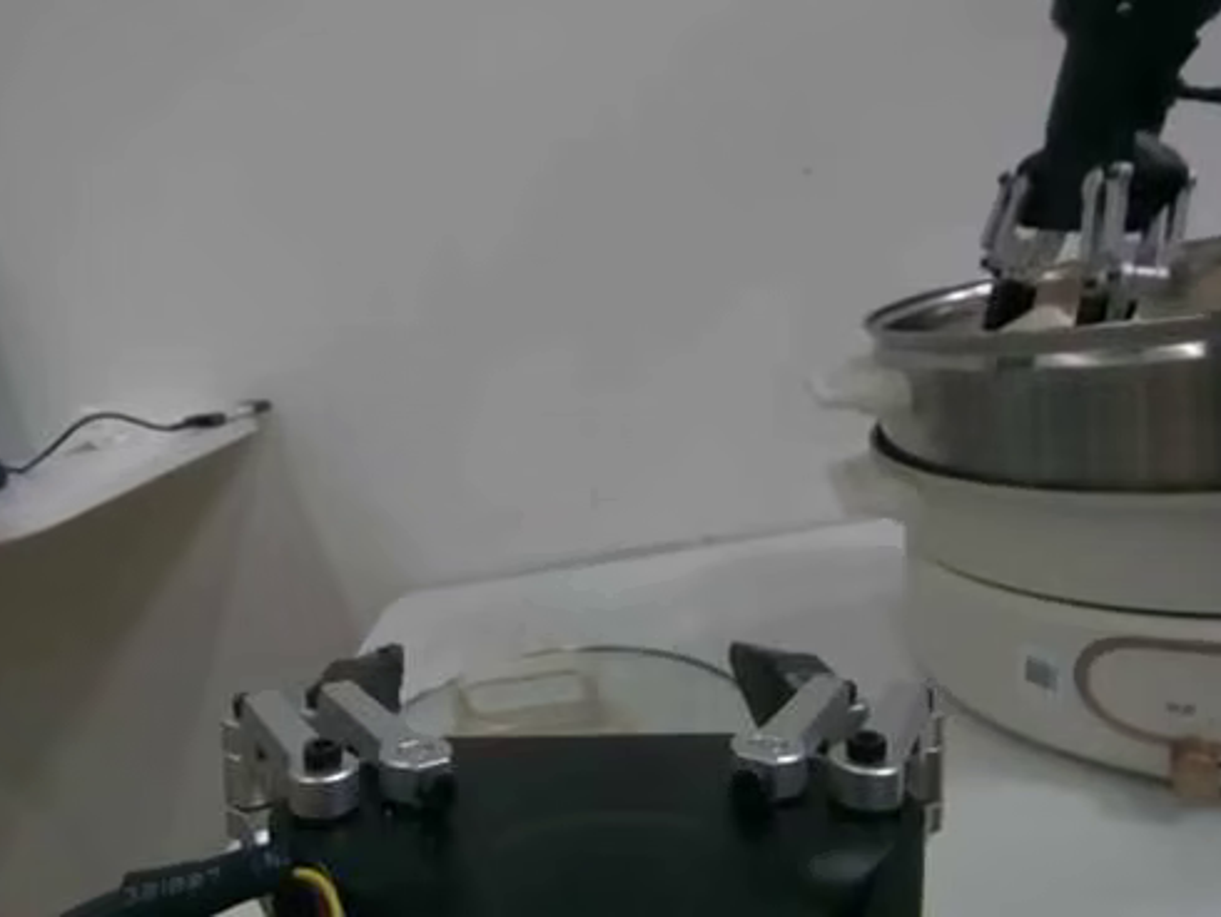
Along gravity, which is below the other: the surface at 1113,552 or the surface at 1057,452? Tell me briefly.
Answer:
It's the surface at 1113,552.
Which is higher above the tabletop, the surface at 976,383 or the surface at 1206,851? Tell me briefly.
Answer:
The surface at 976,383 is higher.
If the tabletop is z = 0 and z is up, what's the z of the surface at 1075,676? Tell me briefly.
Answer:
Its height is 5.7 centimeters.
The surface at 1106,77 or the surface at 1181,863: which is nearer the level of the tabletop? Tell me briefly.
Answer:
It's the surface at 1181,863.
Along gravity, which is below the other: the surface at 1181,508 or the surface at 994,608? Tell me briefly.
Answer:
It's the surface at 994,608.
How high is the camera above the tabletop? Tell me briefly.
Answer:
It's 28.4 centimeters up.
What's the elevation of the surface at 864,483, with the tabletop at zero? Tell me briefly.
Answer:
It's 13.1 centimeters up.
